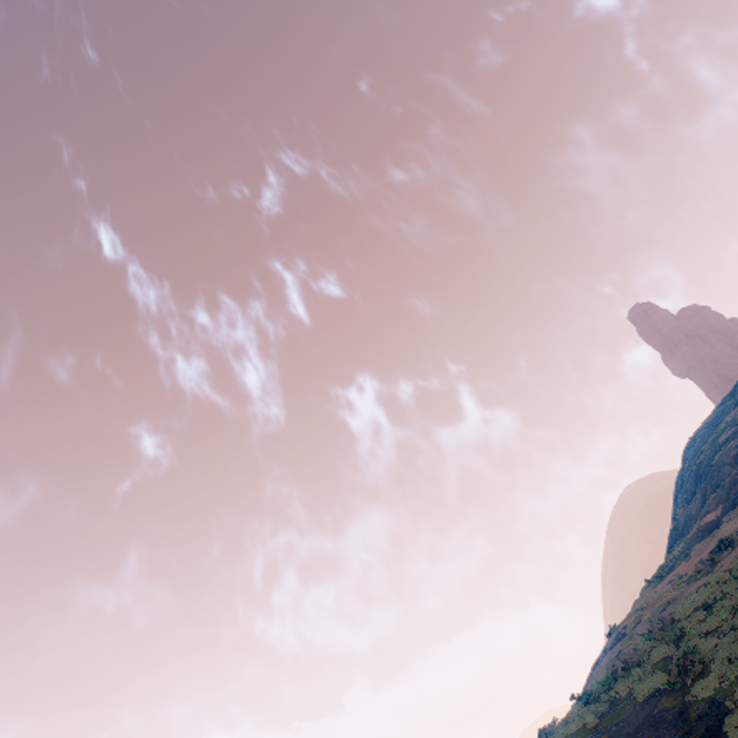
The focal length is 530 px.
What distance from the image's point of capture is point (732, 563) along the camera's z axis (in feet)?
60.5

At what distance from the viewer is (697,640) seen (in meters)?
14.9

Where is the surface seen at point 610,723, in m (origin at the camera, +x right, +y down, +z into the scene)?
(6.87, 10.05, 13.90)

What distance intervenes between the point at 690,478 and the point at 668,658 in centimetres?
3405

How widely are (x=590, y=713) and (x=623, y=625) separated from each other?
13114 millimetres

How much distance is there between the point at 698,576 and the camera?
23.4 m

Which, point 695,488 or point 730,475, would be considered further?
point 695,488

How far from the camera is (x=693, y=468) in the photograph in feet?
146

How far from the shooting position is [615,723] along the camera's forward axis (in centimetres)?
1373

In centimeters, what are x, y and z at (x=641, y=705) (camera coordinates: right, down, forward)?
(763, 937, 1361)

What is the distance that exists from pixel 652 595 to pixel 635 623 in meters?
3.87

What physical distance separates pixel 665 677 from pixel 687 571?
15.3 metres

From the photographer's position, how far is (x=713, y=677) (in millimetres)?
12079

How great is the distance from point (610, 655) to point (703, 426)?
4064 cm

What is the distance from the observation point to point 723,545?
24.0 meters

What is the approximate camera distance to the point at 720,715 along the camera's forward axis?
35.5ft

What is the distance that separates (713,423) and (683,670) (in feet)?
158

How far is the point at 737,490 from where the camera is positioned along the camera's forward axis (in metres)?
31.4

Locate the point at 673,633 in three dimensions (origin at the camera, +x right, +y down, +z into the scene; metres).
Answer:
(10.09, 8.75, 16.17)
